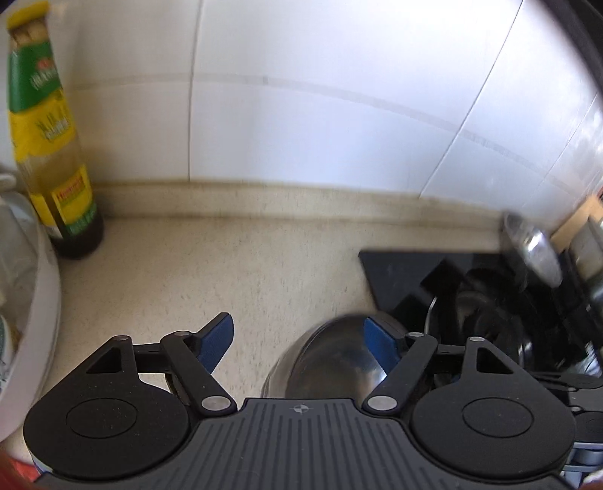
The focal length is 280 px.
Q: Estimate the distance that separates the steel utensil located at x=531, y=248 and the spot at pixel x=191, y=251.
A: Approx. 618mm.
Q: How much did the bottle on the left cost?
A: Can't tell from the photo.
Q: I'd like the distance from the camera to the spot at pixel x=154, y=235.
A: Approx. 296mm.
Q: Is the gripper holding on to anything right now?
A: No, its blue-tipped fingers are open with nothing clamped between them.
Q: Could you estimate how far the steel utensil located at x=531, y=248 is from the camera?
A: Approx. 440mm.
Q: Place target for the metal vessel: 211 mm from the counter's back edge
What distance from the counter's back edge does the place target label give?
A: The label gives 211 mm.
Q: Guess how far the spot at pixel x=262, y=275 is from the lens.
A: Approx. 301mm.
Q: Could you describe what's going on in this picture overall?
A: A black gripper with blue fingertips reaches over a pale speckled kitchen counter backed by white tiles. A metal vessel sits just beyond it, with a black stovetop and more metal cookware to the right. On the left are a bottle with a yellow and green label and part of a white container.
